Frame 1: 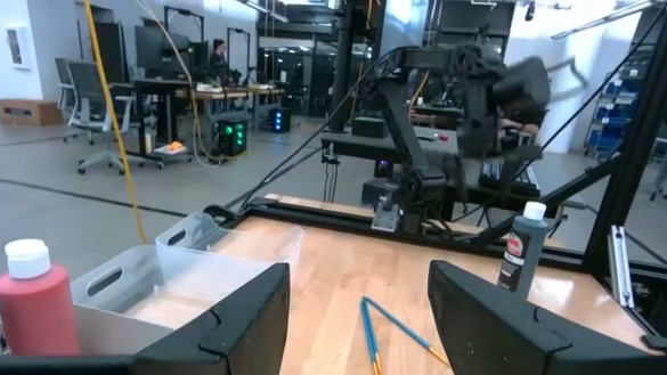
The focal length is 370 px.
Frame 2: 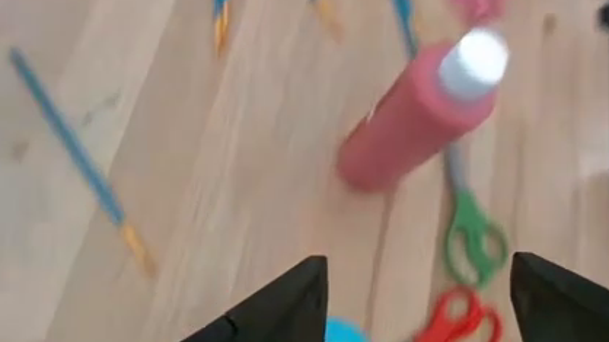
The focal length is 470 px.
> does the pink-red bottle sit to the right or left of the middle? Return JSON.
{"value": "right"}
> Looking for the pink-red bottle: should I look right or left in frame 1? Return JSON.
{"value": "left"}
